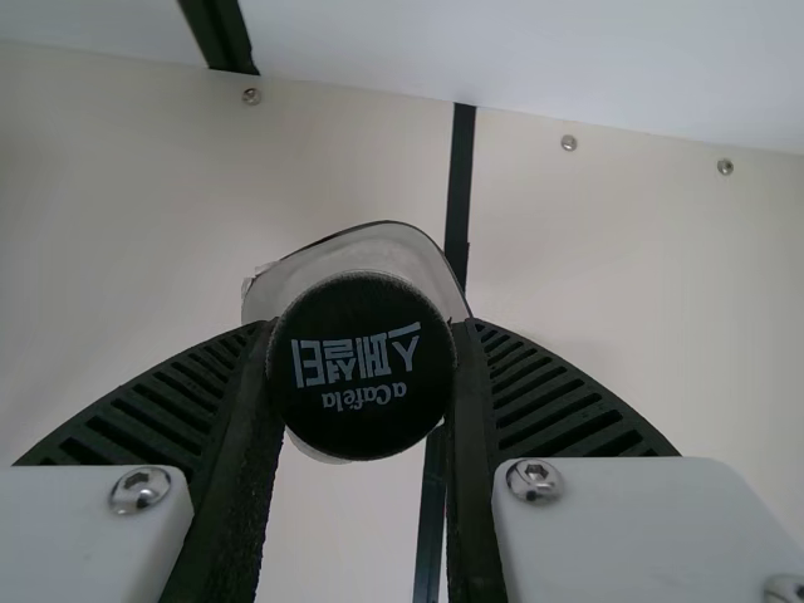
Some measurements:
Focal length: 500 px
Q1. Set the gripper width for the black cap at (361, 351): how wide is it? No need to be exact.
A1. That'd be about 37 millimeters.

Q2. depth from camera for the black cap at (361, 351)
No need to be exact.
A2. The black cap at (361, 351) sits about 95 millimeters away.

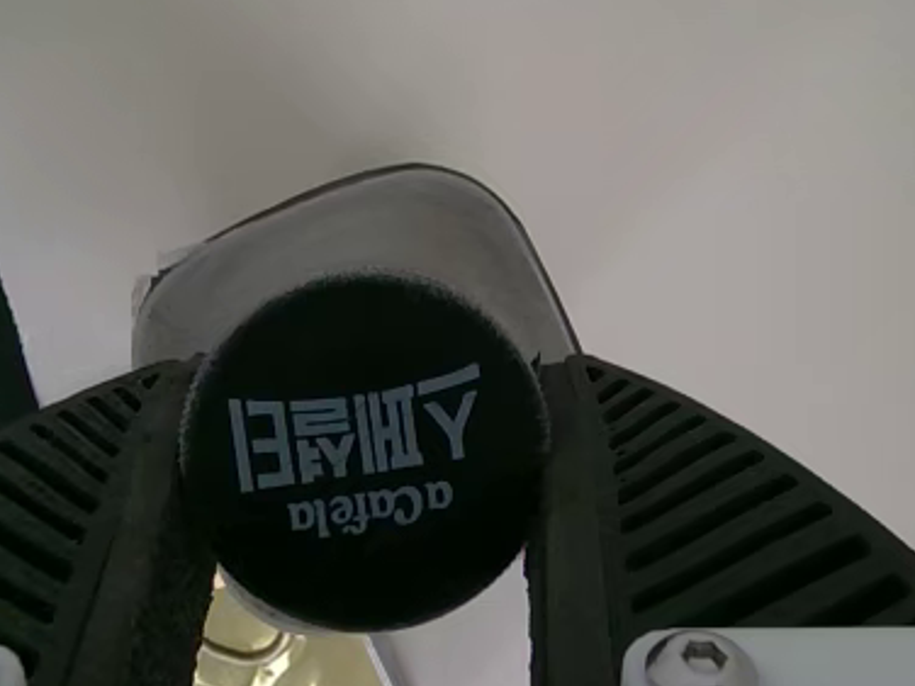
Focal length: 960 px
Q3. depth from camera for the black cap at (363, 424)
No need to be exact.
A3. The black cap at (363, 424) sits about 95 millimeters away.

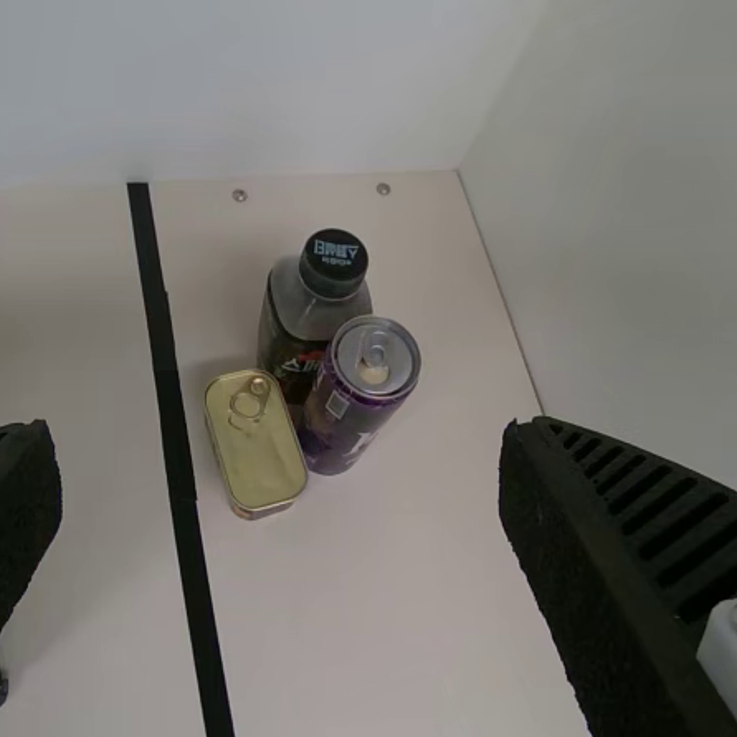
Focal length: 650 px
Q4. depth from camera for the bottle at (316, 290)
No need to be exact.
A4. The bottle at (316, 290) sits about 393 millimeters away.

